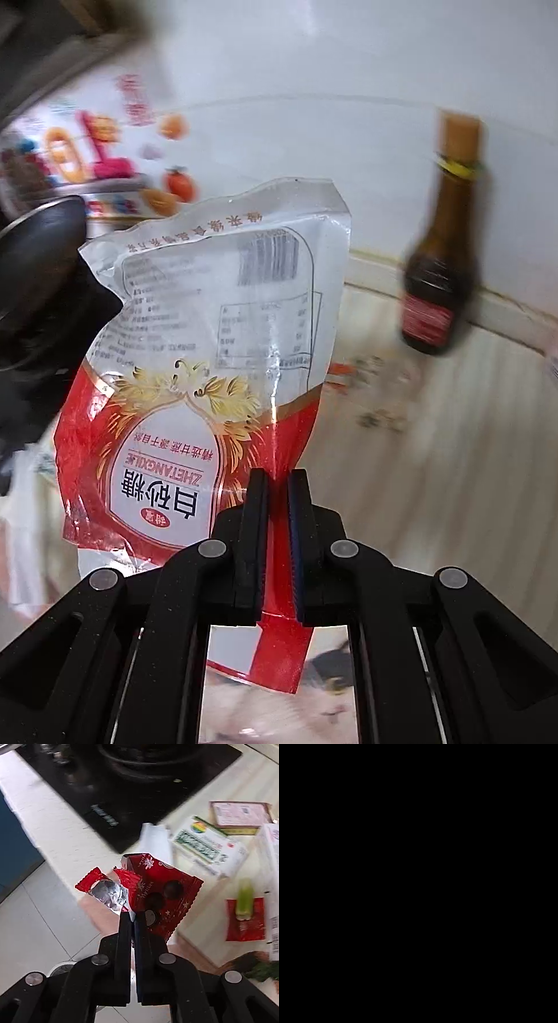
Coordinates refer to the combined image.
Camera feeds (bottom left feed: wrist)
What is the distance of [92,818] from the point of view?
384mm

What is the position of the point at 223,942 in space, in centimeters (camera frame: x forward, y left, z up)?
(28.7, -12.3, -8.9)

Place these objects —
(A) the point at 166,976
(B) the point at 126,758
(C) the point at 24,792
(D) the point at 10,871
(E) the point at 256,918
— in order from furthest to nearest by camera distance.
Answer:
1. (D) the point at 10,871
2. (C) the point at 24,792
3. (B) the point at 126,758
4. (E) the point at 256,918
5. (A) the point at 166,976

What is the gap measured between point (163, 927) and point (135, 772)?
1.211 ft

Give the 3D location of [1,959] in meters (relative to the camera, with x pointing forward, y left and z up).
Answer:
(1.063, 0.859, -0.508)

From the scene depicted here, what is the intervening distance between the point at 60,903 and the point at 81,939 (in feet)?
0.805

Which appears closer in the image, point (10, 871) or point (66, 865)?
point (66, 865)

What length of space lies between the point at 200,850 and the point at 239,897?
101 millimetres

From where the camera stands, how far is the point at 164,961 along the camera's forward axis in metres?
0.077

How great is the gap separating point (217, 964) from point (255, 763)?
0.463 metres

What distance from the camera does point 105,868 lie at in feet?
1.141

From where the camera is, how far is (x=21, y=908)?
1167 millimetres

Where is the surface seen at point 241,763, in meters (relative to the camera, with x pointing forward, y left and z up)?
(0.406, -0.251, 0.281)

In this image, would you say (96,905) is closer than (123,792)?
Yes

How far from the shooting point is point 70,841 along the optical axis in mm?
376

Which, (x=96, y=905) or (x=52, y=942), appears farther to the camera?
(x=52, y=942)

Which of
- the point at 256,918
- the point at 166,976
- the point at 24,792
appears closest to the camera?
the point at 166,976

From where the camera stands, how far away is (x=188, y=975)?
6.9 cm

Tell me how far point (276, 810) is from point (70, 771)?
19.06 inches

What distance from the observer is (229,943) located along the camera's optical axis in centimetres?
28.6

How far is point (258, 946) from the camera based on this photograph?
276 millimetres

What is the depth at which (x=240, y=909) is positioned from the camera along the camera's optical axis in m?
0.281

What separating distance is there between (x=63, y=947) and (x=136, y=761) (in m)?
1.011
